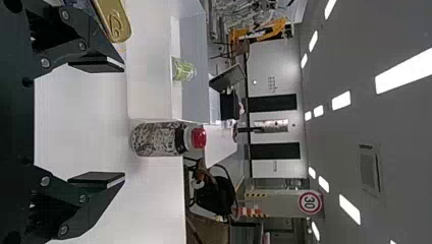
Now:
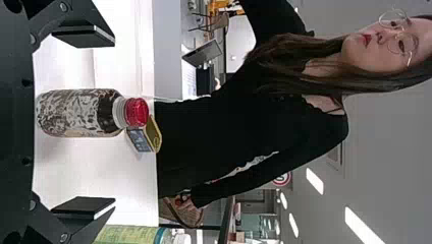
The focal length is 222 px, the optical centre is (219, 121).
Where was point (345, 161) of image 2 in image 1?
[384, 188]
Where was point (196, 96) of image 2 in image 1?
[220, 120]
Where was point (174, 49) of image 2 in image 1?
[202, 76]
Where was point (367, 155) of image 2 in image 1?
[410, 180]
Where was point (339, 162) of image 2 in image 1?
[377, 188]
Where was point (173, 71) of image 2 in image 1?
[201, 98]
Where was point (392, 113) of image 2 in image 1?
out of view
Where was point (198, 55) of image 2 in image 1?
[221, 81]
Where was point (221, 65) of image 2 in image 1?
[243, 90]
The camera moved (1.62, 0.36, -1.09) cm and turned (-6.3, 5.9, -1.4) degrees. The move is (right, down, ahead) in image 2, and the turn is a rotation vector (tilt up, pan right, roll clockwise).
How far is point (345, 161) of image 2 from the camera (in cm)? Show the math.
Match in image 1: (384, 188)
Lens distortion: small
Without the rotation = (384, 188) rotated by (6.3, -5.9, 1.4) degrees = (346, 162)
Shift in x = 346 - 345 = 1 px, too small to triangulate
Depth by eye ≈ 344.4 cm
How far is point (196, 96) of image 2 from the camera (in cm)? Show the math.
Match in image 1: (220, 120)
Lens distortion: small
Without the rotation = (220, 120) rotated by (6.3, -5.9, 1.4) degrees = (197, 95)
Shift in x = 197 - 196 = 1 px, too small to triangulate
Depth by eye ≈ 160.5 cm
